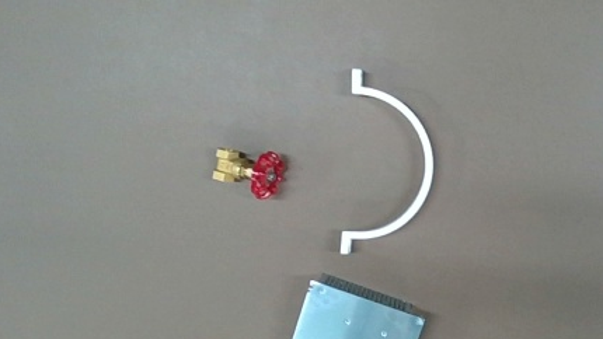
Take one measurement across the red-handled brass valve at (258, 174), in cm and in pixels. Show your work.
Physical size ≈ 7.6 cm
Opposite edges: (214, 171), (284, 176)
Size in the image = √((284 − 214)² + (176 − 171)²) = 70 px
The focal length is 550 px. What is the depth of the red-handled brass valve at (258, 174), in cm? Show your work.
Distance from the camera = focal length × physical size ÷ size in the image = 550 × 7.6 ÷ 70 = 59.7 cm
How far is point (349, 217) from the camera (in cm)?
61.0
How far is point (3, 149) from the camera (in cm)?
62.1
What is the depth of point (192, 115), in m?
0.601
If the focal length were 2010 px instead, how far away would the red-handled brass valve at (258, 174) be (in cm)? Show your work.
Distance from the camera = focal length × physical size ÷ size in the image = 2010 × 7.6 ÷ 70 = 218.2 cm
